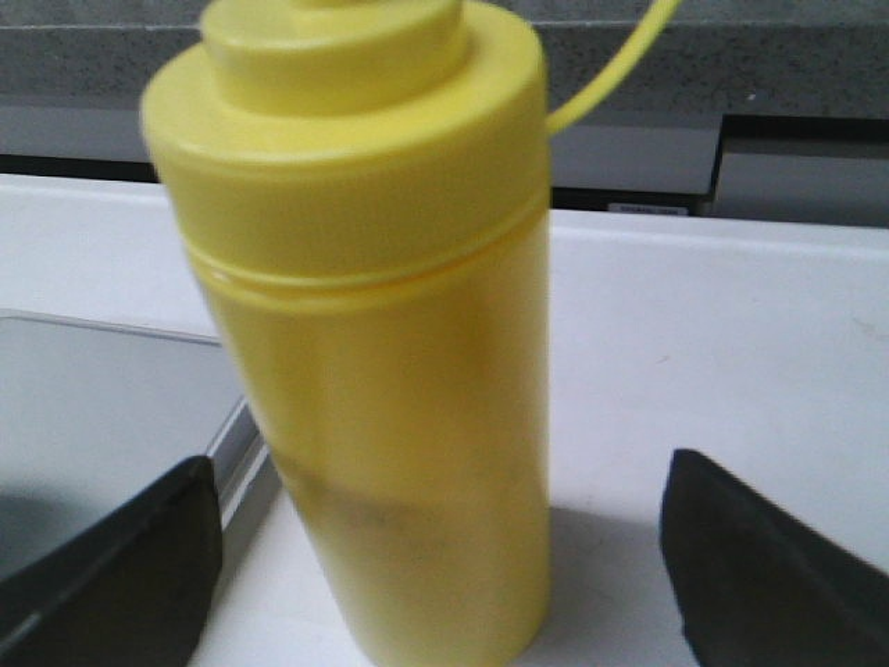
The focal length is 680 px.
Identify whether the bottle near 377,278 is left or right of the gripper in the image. Left.
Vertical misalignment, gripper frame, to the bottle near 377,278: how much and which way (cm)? 4.3 centimetres up.
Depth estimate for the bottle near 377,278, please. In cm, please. ~9.5 centimetres.
